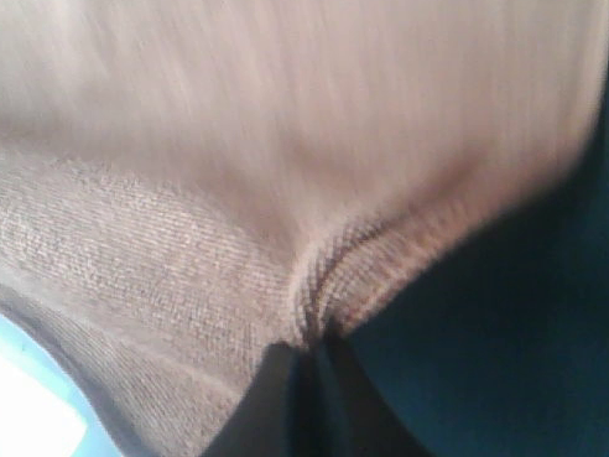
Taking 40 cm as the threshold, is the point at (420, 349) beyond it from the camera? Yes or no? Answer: No
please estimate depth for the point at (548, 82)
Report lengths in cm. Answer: 14.5 cm
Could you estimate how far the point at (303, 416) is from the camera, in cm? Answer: 10.8 cm
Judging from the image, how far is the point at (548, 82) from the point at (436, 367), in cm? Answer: 7.9 cm
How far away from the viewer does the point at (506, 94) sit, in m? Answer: 0.151 m
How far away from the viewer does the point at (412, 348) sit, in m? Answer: 0.171 m
